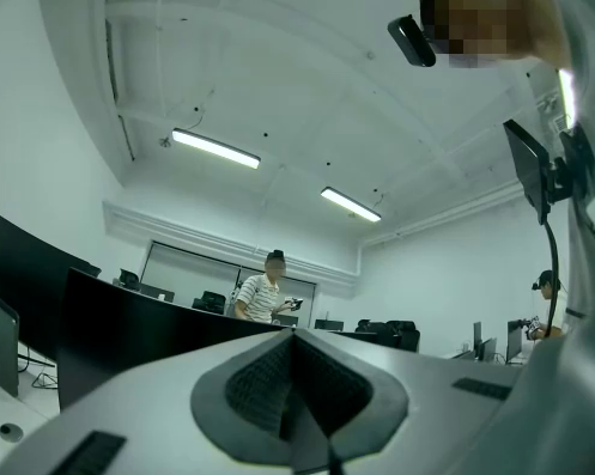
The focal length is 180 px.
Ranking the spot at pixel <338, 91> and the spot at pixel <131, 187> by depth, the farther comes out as the spot at pixel <131, 187>.
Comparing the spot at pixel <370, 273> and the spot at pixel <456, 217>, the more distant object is the spot at pixel <370, 273>.
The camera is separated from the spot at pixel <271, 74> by 1.6 m.
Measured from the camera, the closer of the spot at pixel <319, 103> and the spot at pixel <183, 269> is the spot at pixel <319, 103>.
